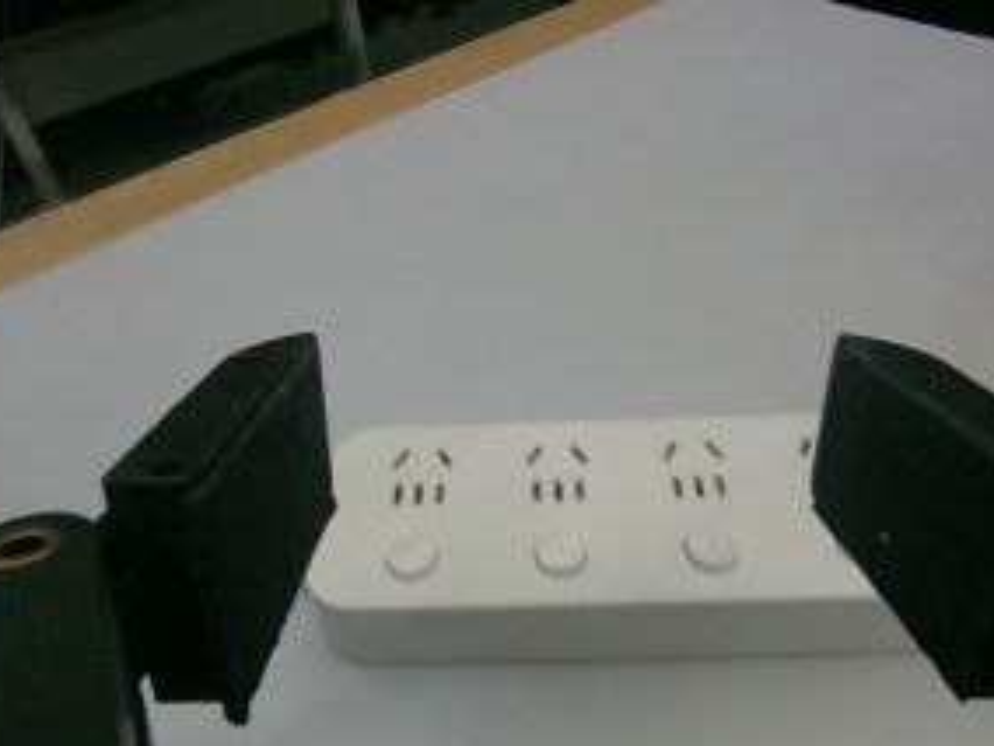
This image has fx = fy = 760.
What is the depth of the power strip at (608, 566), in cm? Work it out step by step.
True span ≈ 7.1 cm
Opposite edges: (604, 425), (612, 656)
Span in pixels = √((612 - 604)² + (656 - 425)²) = 231 px
Distance = focal length · true span / span in pixels = 760 · 7.1 / 231 = 23.4 cm
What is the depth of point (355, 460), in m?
0.24
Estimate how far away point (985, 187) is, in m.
0.39
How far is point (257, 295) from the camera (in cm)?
35.8
